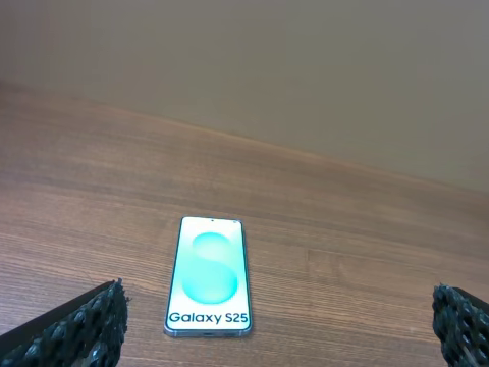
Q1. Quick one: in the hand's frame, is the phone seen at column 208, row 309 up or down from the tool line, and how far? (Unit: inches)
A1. down 5.6

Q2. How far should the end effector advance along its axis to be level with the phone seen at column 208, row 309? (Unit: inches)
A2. 5.2

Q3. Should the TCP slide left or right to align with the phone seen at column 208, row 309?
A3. left

